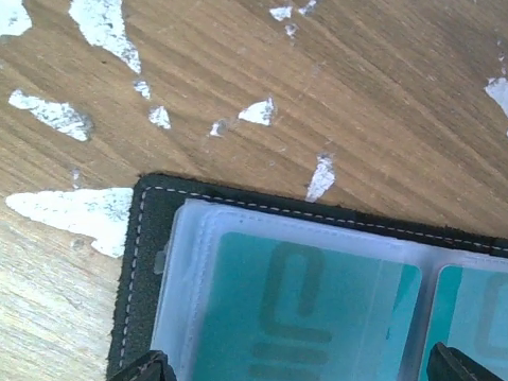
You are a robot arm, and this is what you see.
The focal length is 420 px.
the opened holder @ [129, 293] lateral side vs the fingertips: Left
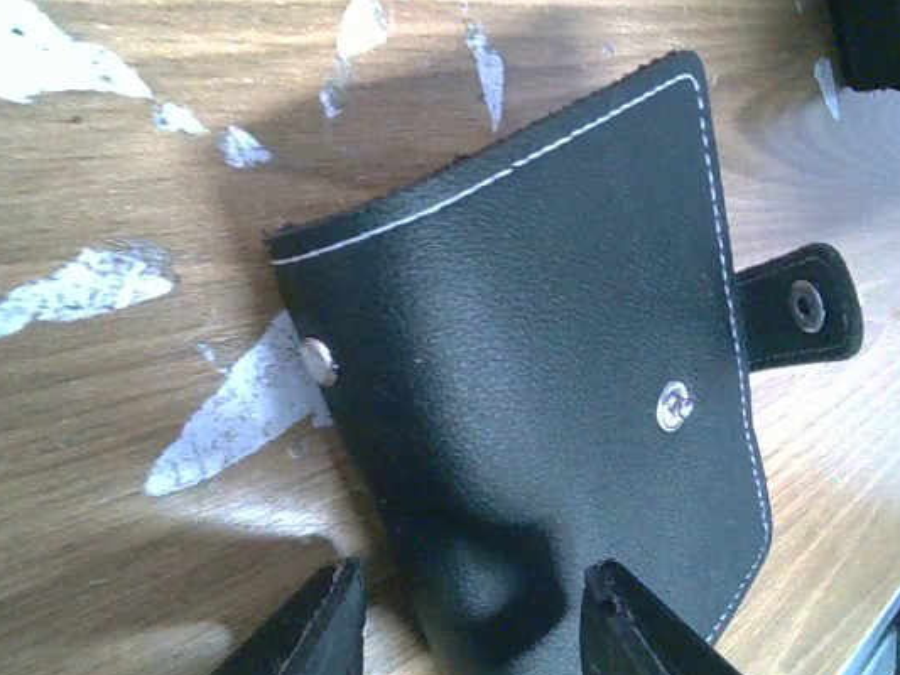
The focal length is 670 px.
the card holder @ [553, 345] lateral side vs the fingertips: Right
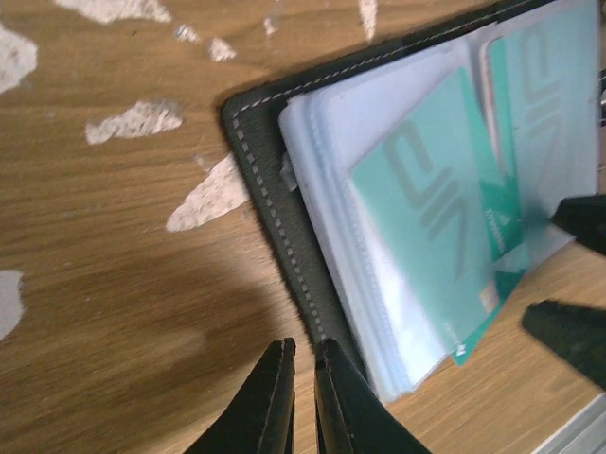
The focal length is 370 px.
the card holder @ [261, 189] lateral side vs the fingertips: Left
